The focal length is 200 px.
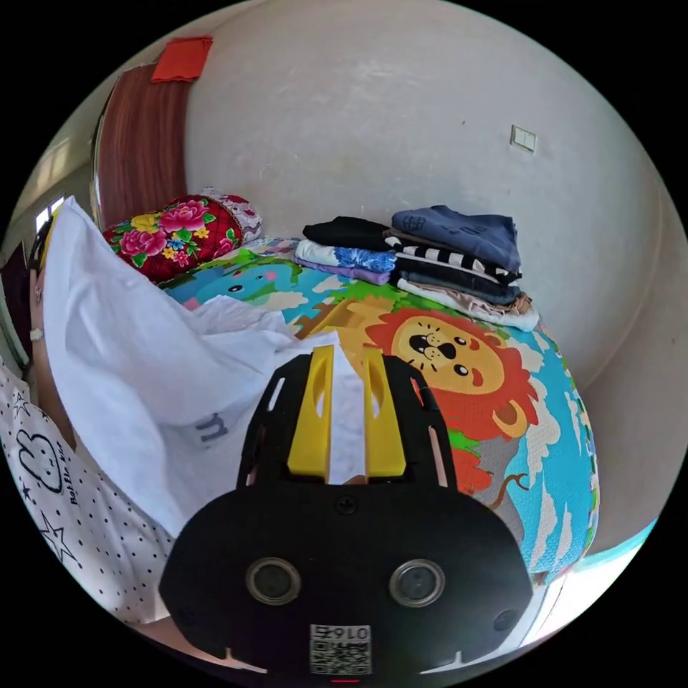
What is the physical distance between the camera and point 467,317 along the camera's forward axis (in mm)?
536

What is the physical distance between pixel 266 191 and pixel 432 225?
0.965 m

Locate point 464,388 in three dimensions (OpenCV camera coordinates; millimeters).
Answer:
(216, 71, 328)

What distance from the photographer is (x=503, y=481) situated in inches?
7.80

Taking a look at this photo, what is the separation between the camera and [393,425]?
72 millimetres

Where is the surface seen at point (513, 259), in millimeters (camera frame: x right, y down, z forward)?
(430, -232, 380)

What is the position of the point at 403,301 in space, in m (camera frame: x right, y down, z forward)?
(0.169, -0.141, 0.565)

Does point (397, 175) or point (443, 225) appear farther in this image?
point (397, 175)

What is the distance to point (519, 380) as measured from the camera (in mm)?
342

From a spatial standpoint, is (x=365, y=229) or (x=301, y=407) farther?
(x=365, y=229)

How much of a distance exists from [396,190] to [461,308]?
1.952ft

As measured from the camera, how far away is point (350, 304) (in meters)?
0.532

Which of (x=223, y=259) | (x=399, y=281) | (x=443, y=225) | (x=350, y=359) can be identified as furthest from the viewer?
(x=223, y=259)

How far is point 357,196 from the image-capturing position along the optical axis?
0.772 metres

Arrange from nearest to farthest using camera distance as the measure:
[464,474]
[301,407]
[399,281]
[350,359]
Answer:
[301,407], [464,474], [350,359], [399,281]

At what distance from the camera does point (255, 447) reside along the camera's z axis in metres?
0.063

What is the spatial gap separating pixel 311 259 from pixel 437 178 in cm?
63.1

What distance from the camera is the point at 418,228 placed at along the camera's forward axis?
0.507 m

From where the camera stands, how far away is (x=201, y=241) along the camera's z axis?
704 mm

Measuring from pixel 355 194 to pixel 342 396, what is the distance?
3.006 feet

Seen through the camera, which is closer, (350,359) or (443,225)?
(350,359)

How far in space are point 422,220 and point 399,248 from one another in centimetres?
11.2

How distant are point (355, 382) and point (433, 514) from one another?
27.7 centimetres
